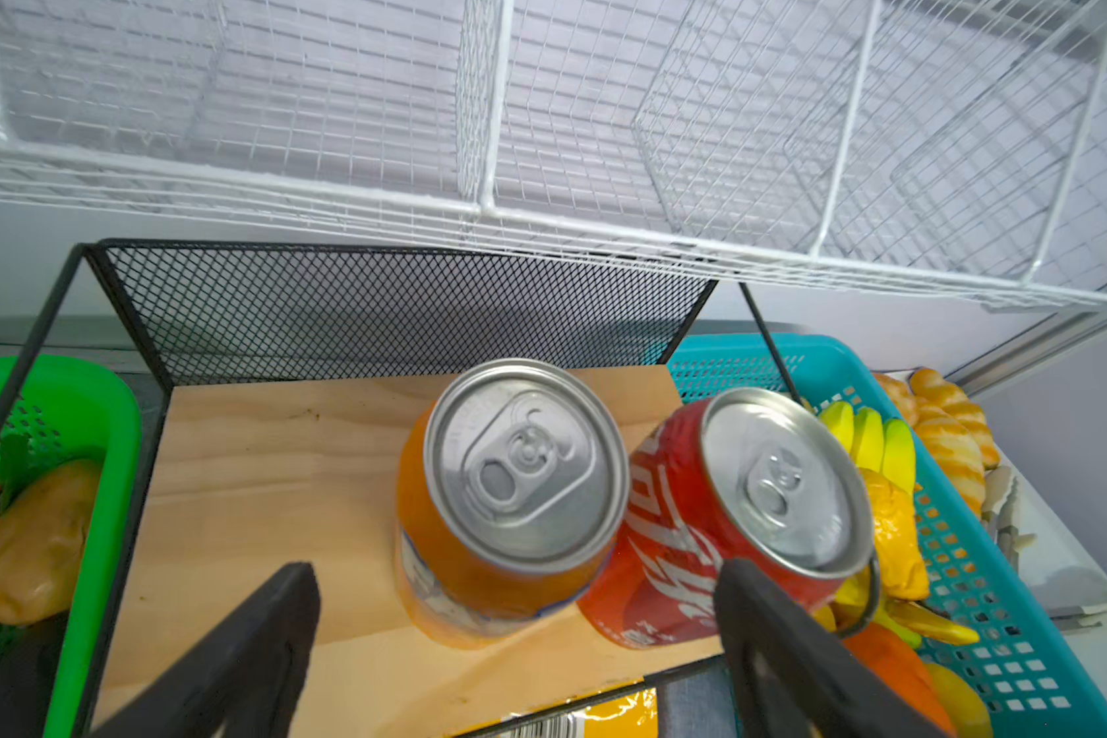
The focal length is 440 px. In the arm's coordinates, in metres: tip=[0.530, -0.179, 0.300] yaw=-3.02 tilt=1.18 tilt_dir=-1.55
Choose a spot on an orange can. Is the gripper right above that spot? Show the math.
Orange can: pixel (511, 494)
Going straight down, the gripper lands at: (494, 602)
Error right in the picture: about 0.002 m
Error up in the picture: about 0.020 m
Picture right, in the arm's axes = (cos(yaw), sin(yaw)) = (cos(-3.02), sin(-3.02)) = (-0.993, -0.121)
Picture up, in the arm's axes = (-sin(yaw), cos(yaw)) = (0.121, -0.993)
Move = error right * picture right + error up * picture up = 0.002 * (-0.993, -0.121) + 0.020 * (0.121, -0.993) = (0.000, -0.020) m
New position = tip + move = (0.530, -0.179) + (0.000, -0.020) = (0.530, -0.199) m
Distance to move = sqrt(0.000^2 + (-0.020)^2) = 0.02000 m
Lined up (within 0.02 m)? 0.02000 >= 0.02, so no
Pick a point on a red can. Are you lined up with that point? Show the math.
Red can: pixel (748, 483)
Going straight down, the gripper lands at: (494, 602)
Error right in the picture: about 0.072 m
Error up in the picture: about 0.029 m
Picture right, in the arm's axes = (cos(yaw), sin(yaw)) = (cos(-3.02), sin(-3.02)) = (-0.993, -0.121)
Picture up, in the arm's axes = (-sin(yaw), cos(yaw)) = (0.121, -0.993)
Move = error right * picture right + error up * picture up = 0.072 * (-0.993, -0.121) + 0.029 * (0.121, -0.993) = (-0.068, -0.038) m
New position = tip + move = (0.530, -0.179) + (-0.068, -0.038) = (0.462, -0.217) m
Distance to move = sqrt((-0.068)^2 + (-0.038)^2) = 0.078 m
Lined up (within 0.02 m)? 0.078 >= 0.02, so no
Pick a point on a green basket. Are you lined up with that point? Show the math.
Green basket: pixel (76, 412)
Going straight down, the gripper lands at: (494, 602)
Error right in the picture: about -0.235 m
Error up in the picture: about 0.132 m
Picture right, in the arm's axes = (cos(yaw), sin(yaw)) = (cos(-3.02), sin(-3.02)) = (-0.993, -0.121)
Picture up, in the arm's axes = (-sin(yaw), cos(yaw)) = (0.121, -0.993)
Move = error right * picture right + error up * picture up = -0.235 * (-0.993, -0.121) + 0.132 * (0.121, -0.993) = (0.249, -0.103) m
New position = tip + move = (0.530, -0.179) + (0.249, -0.103) = (0.779, -0.282) m
Distance to move = sqrt(0.249^2 + (-0.103)^2) = 0.269 m
Lined up (within 0.02 m)? 0.269 >= 0.02, so no
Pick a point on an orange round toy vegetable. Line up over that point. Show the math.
Orange round toy vegetable: pixel (876, 645)
Going straight down, the gripper lands at: (494, 602)
Error right in the picture: about 0.302 m
Error up in the picture: about 0.020 m (measured parallel to the ground, though from here the point appears below the landing spot)
Picture right, in the arm's axes = (cos(yaw), sin(yaw)) = (cos(-3.02), sin(-3.02)) = (-0.993, -0.121)
Picture up, in the arm's axes = (-sin(yaw), cos(yaw)) = (0.121, -0.993)
Move = error right * picture right + error up * picture up = 0.302 * (-0.993, -0.121) + 0.020 * (0.121, -0.993) = (-0.297, -0.056) m
New position = tip + move = (0.530, -0.179) + (-0.297, -0.056) = (0.233, -0.235) m
Distance to move = sqrt((-0.297)^2 + (-0.056)^2) = 0.302 m
Lined up to begin with (within 0.02 m)? 0.302 >= 0.02, so no
